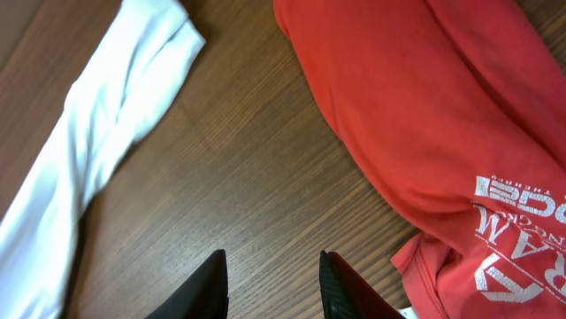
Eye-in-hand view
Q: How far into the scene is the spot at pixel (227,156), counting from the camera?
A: About 30.4cm.
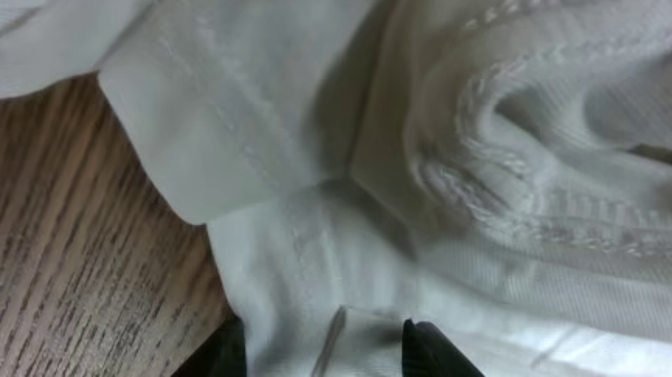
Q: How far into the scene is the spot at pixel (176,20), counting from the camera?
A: About 6.3cm.
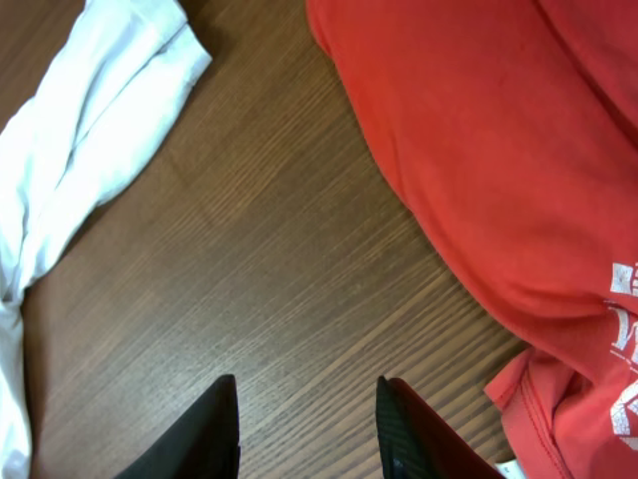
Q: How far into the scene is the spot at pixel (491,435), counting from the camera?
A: About 24.3cm.
